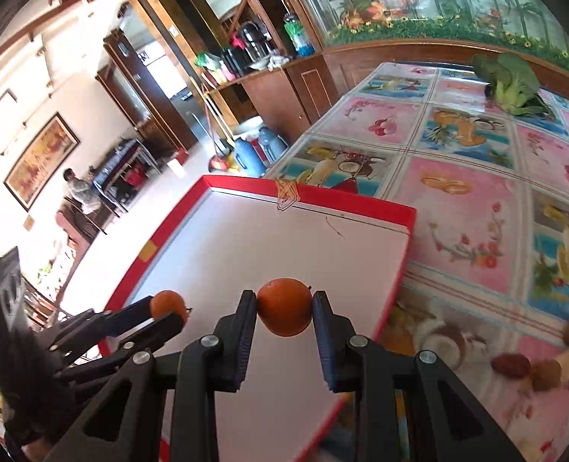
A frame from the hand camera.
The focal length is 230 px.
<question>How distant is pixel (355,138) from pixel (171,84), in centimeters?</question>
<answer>514.3 cm</answer>
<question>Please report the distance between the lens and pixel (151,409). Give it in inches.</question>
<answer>1.8 in</answer>
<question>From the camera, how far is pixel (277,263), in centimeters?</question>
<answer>19.1 cm</answer>
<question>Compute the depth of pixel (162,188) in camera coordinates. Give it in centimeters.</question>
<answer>273.0 cm</answer>
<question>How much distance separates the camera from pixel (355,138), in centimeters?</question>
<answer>27.4 cm</answer>
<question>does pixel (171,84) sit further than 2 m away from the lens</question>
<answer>yes</answer>
